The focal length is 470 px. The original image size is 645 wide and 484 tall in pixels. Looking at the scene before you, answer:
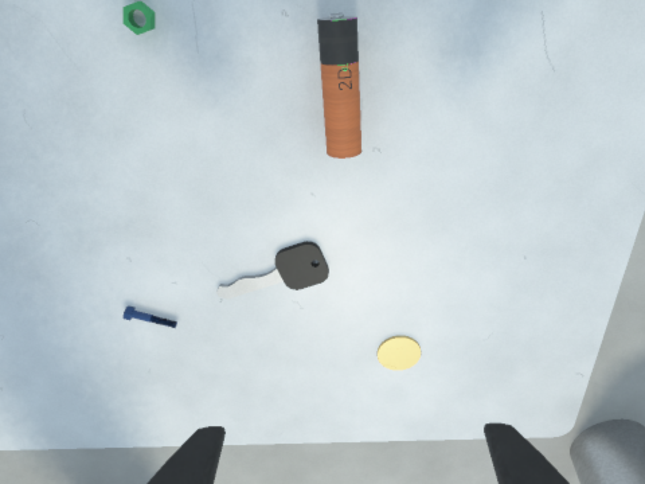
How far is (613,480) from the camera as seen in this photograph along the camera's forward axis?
248 mm

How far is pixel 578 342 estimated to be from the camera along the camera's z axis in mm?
248

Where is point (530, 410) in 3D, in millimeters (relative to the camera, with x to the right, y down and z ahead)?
(123, 99, 274)

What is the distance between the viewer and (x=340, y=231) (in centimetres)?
21.9

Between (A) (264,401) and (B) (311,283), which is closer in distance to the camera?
(B) (311,283)

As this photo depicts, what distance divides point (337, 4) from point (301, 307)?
138 millimetres

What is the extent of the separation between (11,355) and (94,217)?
0.341ft

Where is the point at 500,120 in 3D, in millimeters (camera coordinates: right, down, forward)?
(73, -50, 191)

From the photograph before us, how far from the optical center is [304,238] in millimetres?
221

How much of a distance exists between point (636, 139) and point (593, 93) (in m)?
0.030

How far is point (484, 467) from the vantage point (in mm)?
300

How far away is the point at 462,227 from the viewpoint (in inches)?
8.50

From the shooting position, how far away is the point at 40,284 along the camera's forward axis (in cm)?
23.7

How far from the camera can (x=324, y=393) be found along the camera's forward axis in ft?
0.885

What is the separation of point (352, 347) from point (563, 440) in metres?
0.153
